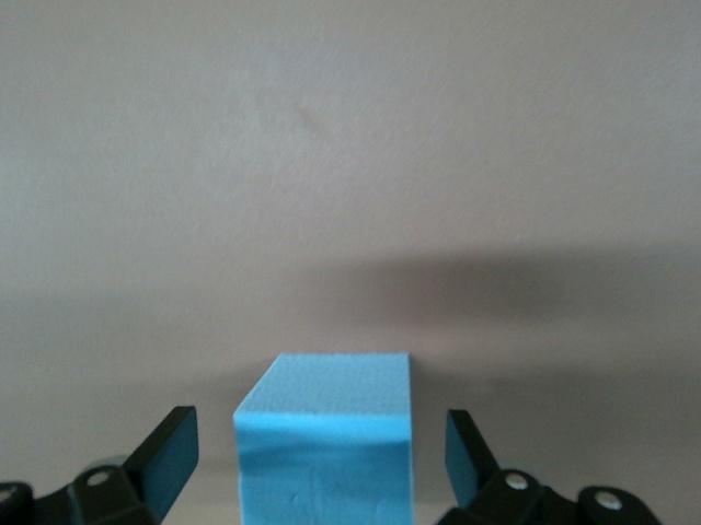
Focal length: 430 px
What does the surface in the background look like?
It is a plain, greyish-beige surface with some soft shadows on it.
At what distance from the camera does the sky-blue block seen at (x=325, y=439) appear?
13.2 cm
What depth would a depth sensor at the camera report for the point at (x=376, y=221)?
18.5 cm
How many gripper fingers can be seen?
Two gripper fingers
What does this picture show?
A light blue block sits between the two black fingers of a gripper, on a plain pale surface with soft shadows.
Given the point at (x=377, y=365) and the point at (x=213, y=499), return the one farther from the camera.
the point at (x=213, y=499)
